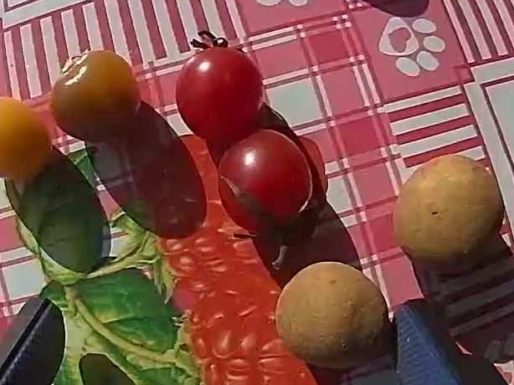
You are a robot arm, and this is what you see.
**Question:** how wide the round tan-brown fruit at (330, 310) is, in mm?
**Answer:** That'd be about 25 millimetres.

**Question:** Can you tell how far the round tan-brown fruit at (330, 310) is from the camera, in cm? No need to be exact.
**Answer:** I'd estimate 11 centimetres.

